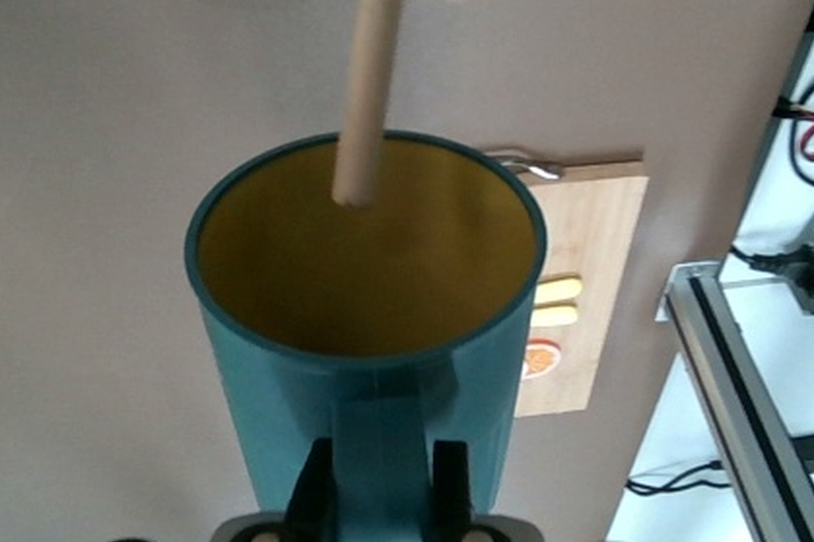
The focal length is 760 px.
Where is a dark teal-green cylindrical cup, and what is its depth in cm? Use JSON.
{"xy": [366, 327], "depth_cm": 22.6}
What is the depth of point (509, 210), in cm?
18.6
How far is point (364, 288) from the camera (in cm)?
22.0
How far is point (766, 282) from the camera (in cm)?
68.1
